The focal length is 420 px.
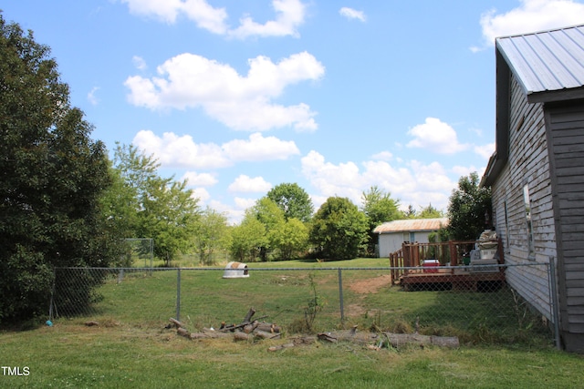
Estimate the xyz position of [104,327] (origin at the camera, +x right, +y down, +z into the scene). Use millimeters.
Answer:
(-3674, 2610, 8133)

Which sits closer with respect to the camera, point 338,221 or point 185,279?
point 185,279

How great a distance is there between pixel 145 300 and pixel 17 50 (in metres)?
7.04

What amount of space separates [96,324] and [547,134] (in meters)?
8.75

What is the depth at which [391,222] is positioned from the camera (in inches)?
1556

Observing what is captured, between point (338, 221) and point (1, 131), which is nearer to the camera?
point (1, 131)

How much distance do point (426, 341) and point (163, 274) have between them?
1711 centimetres

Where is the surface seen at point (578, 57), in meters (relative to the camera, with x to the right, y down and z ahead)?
(4.89, -2.34, 7.09)

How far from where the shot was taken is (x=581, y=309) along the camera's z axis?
5.80m

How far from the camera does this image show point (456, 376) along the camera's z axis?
467cm

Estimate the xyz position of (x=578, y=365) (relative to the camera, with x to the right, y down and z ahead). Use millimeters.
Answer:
(3467, 2079, 5031)

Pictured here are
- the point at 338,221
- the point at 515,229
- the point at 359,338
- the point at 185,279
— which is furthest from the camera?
the point at 338,221

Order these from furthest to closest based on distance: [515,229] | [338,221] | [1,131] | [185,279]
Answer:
[338,221] > [185,279] > [515,229] > [1,131]

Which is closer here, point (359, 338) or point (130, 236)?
point (359, 338)

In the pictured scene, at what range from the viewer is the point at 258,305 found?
10.6 metres

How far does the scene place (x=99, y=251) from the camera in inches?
384

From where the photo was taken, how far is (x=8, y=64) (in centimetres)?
865

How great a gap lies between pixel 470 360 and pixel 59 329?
24.1 feet

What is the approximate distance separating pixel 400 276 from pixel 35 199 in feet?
34.7

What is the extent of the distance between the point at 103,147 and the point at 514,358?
909 centimetres

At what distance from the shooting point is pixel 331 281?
55.3 ft

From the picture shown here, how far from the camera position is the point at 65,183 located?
340 inches

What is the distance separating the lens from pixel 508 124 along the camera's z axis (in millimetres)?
10312
